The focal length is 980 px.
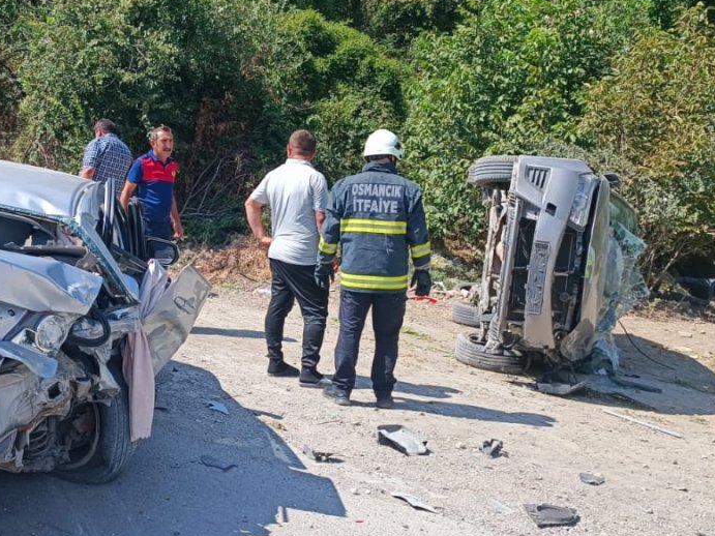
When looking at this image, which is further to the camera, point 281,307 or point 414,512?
point 281,307

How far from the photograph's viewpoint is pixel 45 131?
12.9 metres

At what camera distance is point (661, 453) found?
6.66 m

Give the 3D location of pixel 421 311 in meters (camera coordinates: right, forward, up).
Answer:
(0.67, 10.62, -0.47)

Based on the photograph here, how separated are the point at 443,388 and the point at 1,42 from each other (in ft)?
34.2

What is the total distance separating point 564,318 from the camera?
303 inches

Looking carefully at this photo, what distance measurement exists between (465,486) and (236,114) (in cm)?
951

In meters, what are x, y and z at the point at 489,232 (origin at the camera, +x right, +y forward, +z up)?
(1.07, 8.21, 0.29)

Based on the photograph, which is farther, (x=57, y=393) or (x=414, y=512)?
(x=414, y=512)

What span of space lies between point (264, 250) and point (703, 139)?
497 centimetres

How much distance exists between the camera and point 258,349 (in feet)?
26.6

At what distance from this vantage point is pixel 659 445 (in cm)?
686

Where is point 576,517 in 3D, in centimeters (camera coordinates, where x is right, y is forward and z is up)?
(111, 522, -128)

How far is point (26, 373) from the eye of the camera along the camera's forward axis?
12.6ft

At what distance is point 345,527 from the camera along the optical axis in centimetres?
476

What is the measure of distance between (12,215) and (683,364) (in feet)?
24.0

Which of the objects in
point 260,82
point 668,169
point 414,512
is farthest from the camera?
point 260,82

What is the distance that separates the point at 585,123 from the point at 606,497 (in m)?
6.73

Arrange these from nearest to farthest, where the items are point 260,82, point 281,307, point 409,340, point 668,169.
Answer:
point 281,307
point 409,340
point 668,169
point 260,82

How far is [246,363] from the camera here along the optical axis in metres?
7.47

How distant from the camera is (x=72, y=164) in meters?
12.7

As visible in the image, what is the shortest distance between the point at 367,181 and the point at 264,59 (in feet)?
27.8

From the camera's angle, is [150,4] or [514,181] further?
[150,4]
